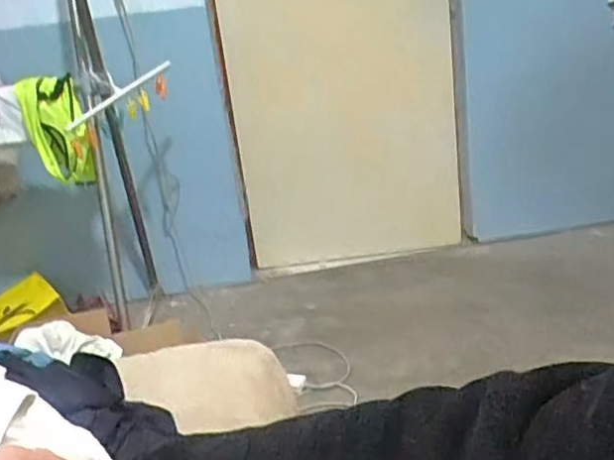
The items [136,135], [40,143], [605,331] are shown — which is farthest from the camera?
[136,135]

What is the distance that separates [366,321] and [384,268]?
0.223 metres

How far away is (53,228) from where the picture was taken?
1.874m

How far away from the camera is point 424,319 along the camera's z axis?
1.966m

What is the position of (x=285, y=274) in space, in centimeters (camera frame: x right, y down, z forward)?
(-7.5, 15.2, 220.9)

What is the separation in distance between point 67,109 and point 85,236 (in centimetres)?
38.2

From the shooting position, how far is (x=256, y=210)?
8.145 ft

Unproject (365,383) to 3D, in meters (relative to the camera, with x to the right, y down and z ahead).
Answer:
(0.170, 0.444, 1.851)

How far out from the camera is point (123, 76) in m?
1.949

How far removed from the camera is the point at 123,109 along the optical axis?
1.785m

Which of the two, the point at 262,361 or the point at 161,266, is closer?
the point at 262,361

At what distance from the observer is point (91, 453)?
25.28 inches

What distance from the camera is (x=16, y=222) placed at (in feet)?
6.150

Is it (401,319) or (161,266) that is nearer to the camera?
(401,319)

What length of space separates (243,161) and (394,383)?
944 millimetres

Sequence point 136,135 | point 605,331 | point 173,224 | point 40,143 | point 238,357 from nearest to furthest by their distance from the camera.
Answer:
point 238,357 → point 40,143 → point 605,331 → point 136,135 → point 173,224

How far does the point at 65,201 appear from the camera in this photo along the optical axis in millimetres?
1807

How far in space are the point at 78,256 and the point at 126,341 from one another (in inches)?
16.31

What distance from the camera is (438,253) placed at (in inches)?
85.98

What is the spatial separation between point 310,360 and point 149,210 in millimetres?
868

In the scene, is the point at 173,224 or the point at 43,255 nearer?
the point at 43,255

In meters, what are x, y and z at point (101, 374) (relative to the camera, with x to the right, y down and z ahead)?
(-0.305, 0.214, 0.961)

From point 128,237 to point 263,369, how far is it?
3.919 ft
